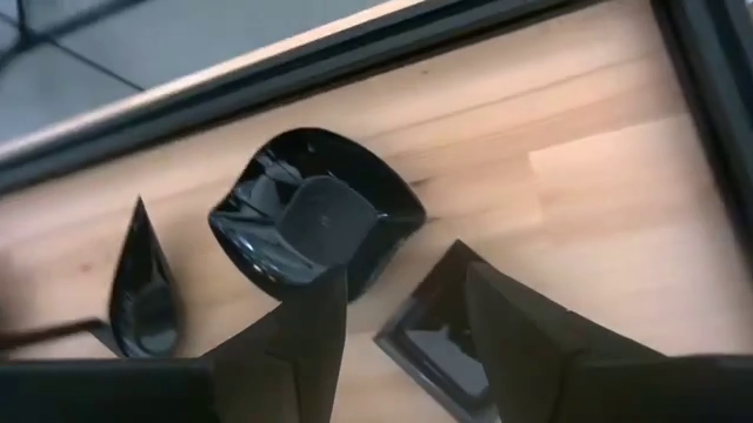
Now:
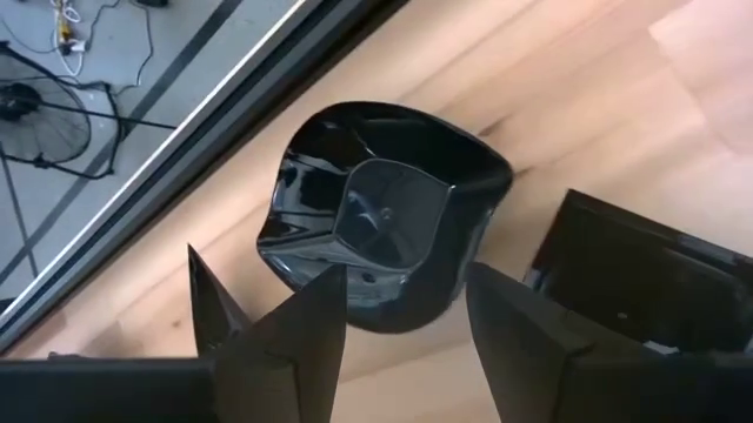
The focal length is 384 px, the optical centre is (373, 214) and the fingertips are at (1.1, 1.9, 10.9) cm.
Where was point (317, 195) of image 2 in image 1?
[272, 190]
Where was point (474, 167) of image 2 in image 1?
[401, 205]
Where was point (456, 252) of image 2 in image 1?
[371, 263]
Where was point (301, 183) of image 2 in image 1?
[264, 177]
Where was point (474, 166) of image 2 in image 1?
[401, 205]
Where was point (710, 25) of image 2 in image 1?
[560, 164]
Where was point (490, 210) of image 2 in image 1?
[402, 240]
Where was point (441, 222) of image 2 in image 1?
[366, 238]
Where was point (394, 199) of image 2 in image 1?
[334, 211]
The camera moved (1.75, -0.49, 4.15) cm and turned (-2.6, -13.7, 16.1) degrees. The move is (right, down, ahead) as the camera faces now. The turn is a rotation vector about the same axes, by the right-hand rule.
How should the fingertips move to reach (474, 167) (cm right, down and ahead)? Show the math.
Match in image 1: (401, 205)
Lens distortion: small
Without the rotation = (401, 205) rotated by (2.6, 13.7, -16.1) degrees = (489, 166)
Shift in x = 489 - 474 = 15 px
Pixels from centre = 489 - 373 = 116 px
Depth = (focal length * move right - pixels from centre * move ahead) / shift = (384 * 1.75 - 116 * 4.15) / 15 = (672 - 481.4) / 15 = 190.6 / 15 = 12.7 cm
Right of the camera = (x - centre x) * depth / focal length = (474 - 373) * 12.7 / 384 = 3.3 cm
Down from the camera = (y - centre y) * depth / focal length = (167 - 214) * 12.7 / 384 = -1.6 cm
Offset = (right, down, depth) - fingertips = (3.3, -1.6, 12.7) - (1.1, 1.9, 10.9) = (2.2, -3.5, 1.8) cm
Would the fingertips close on that exact spot? no
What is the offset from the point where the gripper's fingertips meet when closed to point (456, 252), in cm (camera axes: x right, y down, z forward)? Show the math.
Match in image 1: (371, 263)
Lens distortion: small
Without the rotation = (371, 263) rotated by (2.6, 13.7, -16.1) degrees = (475, 232)
Shift in y = 232 - 252 = -20 px
Pixels from centre = 232 - 214 = 18 px
Depth = (focal length * move down - pixels from centre * move ahead) / shift = (384 * (-0.49) - 18 * 4.15) / (-20) = (-188.16 - 74.7) / (-20) = -262.86 / (-20) = 13.1 cm
Right of the camera = (x - centre x) * depth / focal length = (456 - 373) * 13.1 / 384 = 2.8 cm
Down from the camera = (y - centre y) * depth / focal length = (252 - 214) * 13.1 / 384 = 1.3 cm
Offset = (right, down, depth) - fingertips = (2.8, 1.3, 13.1) - (1.1, 1.9, 10.9) = (1.7, -0.6, 2.2) cm
Would the fingertips close on that exact spot? no
